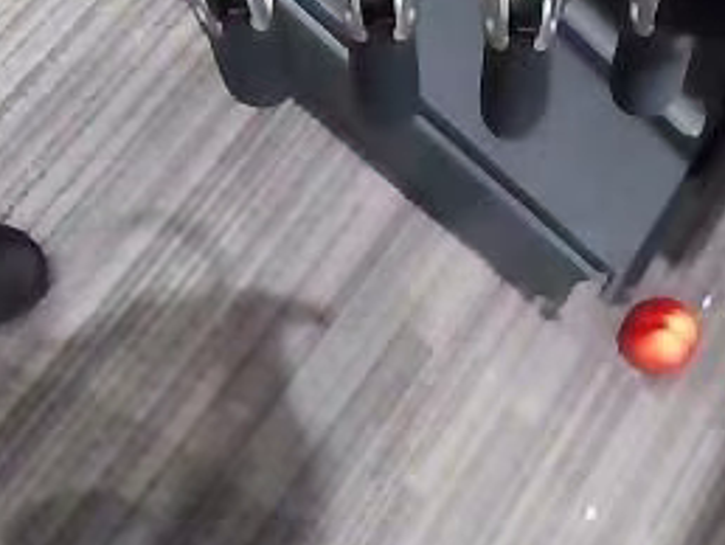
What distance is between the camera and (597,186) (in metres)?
0.536

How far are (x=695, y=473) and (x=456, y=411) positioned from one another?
0.733 ft

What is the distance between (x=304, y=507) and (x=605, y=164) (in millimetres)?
314

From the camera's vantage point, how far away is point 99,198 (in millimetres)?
588

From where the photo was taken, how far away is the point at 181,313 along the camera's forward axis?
1.960ft

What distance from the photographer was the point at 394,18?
0.156 metres

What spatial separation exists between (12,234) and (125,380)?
0.113 meters

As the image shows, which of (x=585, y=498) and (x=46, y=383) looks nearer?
(x=46, y=383)

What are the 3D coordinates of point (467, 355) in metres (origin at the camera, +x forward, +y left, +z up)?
(0.646, -0.082, -0.063)

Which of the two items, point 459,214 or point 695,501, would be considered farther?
point 695,501

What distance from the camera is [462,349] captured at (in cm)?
64.6

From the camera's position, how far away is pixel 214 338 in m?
0.602

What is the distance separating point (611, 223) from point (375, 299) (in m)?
0.186

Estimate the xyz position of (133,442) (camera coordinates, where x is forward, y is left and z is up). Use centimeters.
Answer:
(58.3, 14.7, -11.2)

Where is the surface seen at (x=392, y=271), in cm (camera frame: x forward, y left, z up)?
(63.8, -2.4, 0.1)

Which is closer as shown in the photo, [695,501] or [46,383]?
[46,383]

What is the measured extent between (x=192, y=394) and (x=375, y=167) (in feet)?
0.680

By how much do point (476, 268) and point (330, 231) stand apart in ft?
0.382

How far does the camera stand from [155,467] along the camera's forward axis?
58.5cm

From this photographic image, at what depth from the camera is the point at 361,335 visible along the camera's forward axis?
627 millimetres

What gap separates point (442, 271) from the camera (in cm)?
64.7
